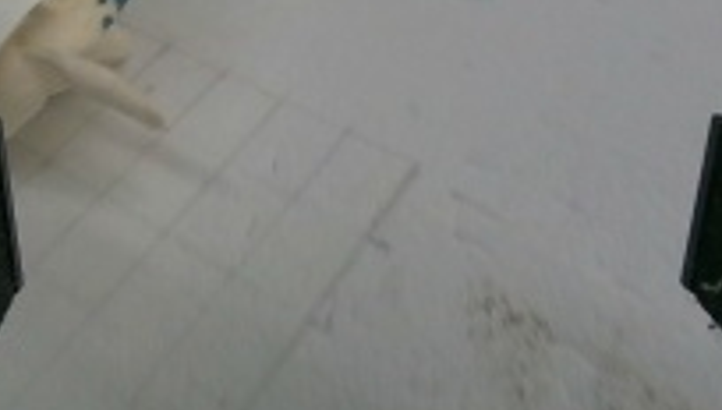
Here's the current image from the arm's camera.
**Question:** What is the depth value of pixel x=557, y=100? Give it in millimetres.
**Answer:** About 201 mm.

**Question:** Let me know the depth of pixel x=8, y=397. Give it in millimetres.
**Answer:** About 150 mm.

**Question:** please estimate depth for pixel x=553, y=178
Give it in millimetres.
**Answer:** About 187 mm.

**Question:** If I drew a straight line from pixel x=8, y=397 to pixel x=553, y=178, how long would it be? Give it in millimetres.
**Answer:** About 129 mm.

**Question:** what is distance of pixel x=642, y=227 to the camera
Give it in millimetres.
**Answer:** About 180 mm.

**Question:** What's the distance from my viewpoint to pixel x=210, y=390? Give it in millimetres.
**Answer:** About 153 mm.

